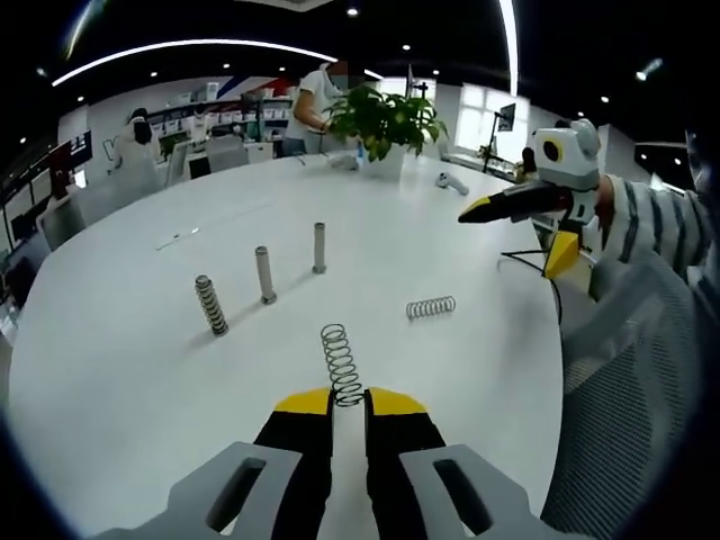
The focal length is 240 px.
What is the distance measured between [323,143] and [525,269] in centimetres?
143.8

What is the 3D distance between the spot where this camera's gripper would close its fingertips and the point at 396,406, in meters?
0.034

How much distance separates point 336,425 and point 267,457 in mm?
101

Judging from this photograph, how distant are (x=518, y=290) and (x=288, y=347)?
0.985ft

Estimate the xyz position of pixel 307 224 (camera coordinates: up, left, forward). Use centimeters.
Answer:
(9.6, 8.0, 39.5)

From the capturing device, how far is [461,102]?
13.357 ft

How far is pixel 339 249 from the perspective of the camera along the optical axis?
330 mm

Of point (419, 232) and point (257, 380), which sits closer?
point (257, 380)

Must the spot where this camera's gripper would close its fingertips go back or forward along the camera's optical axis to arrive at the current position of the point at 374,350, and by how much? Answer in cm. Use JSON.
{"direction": "forward", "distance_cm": 7.9}

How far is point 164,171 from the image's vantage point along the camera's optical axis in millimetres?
1823

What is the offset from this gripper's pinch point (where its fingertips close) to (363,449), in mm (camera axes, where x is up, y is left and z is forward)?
(-50, -2, 10)

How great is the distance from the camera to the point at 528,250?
1.310 ft

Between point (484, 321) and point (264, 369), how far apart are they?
220 millimetres

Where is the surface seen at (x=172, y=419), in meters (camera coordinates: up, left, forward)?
(-0.104, 0.136, 0.116)

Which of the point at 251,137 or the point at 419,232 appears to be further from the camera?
the point at 251,137

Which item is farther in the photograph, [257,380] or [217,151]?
[217,151]

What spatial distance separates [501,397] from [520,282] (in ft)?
0.697

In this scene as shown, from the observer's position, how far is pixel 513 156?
3.886 meters

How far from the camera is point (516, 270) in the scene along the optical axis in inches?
12.71

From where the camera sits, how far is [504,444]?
0.119 metres

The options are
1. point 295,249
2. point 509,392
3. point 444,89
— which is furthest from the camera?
point 444,89

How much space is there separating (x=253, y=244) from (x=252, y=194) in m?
0.300

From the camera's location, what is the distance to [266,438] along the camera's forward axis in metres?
0.061

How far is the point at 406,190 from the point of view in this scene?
0.640 meters

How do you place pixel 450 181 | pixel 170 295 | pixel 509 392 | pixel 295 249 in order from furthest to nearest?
pixel 450 181 > pixel 295 249 > pixel 170 295 > pixel 509 392

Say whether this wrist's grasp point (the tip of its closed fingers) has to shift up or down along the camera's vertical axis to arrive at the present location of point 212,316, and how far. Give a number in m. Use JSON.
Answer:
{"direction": "up", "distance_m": 0.028}

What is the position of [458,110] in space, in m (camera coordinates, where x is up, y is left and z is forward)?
(4.032, -2.466, 4.206)
